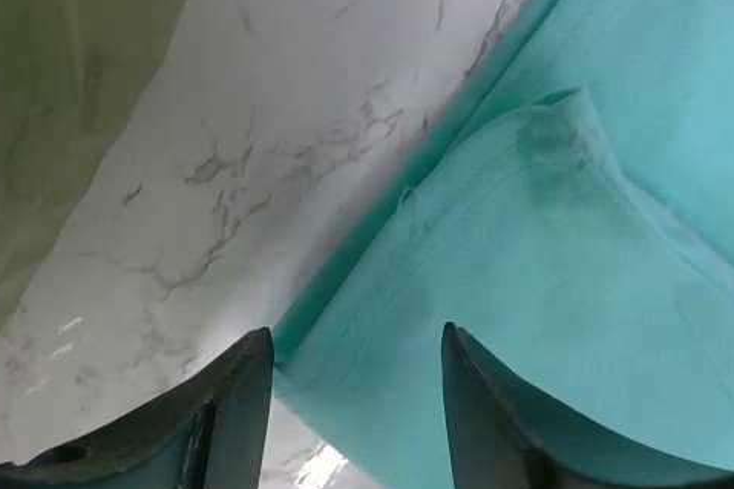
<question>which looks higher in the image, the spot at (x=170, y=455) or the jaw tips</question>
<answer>the jaw tips</answer>
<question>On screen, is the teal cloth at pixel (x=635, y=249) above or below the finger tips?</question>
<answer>above</answer>
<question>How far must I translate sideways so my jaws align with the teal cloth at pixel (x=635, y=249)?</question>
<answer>8.2 cm to the right</answer>
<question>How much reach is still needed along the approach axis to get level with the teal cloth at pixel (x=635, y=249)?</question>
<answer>about 3.3 cm</answer>
